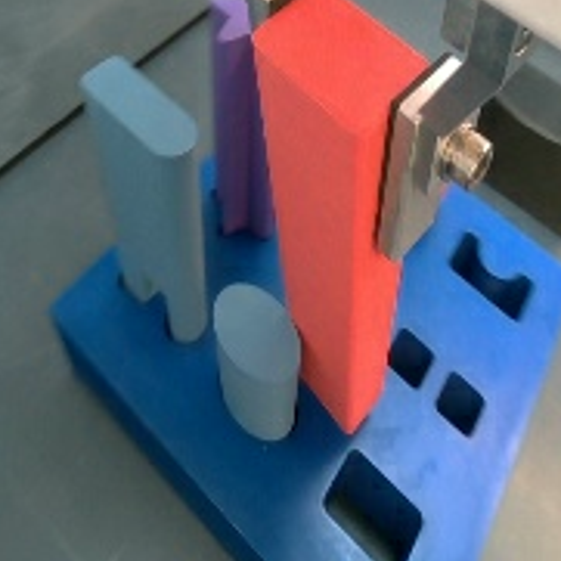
[request] How far from the camera would you say the point at (215, 91) is?
(a) 88.7 inches
(b) 42.2 inches
(c) 9.6 inches
(d) 20.1 inches
[reply] c
[request] Compute the depth difference, the point at (147, 382) minus the point at (299, 227).
(a) 16.5 inches
(b) 34.6 inches
(c) 7.9 inches
(d) 3.7 inches
[reply] d
[request] At what distance from the camera does the point at (314, 85) appear?
(a) 9.3 inches
(b) 4.5 inches
(c) 1.1 inches
(d) 2.2 inches
[reply] b
[request] If I'm looking through this camera, how far away is the point at (258, 481)?
(a) 9.1 inches
(b) 4.5 inches
[reply] a
[request] If I'm looking through this camera, how far away is the point at (450, 333)?
(a) 3.2 inches
(b) 20.4 inches
(c) 11.0 inches
(d) 5.9 inches
[reply] c
[request] How far away does the point at (320, 283) sit from the point where this was shot?
(a) 4.3 inches
(b) 6.5 inches
[reply] b
